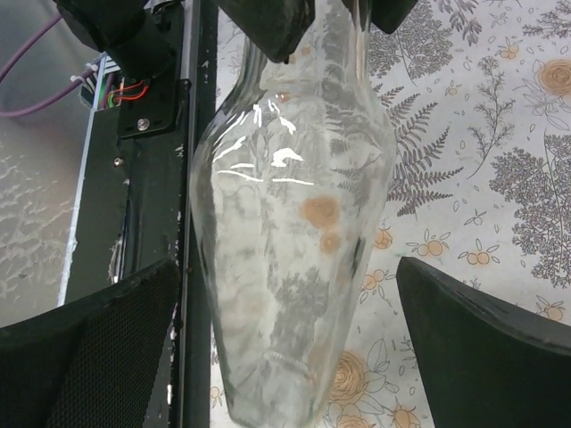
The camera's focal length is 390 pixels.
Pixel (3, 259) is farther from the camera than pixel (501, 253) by 0.12 m.
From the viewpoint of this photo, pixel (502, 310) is 0.09 m away.
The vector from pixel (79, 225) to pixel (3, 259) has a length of 0.10 m.
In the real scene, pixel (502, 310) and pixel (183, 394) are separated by 0.30 m, point to point.
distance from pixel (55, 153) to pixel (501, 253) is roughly 0.49 m
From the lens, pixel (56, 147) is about 0.47 m away.
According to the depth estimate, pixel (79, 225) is 0.41 m from the camera.
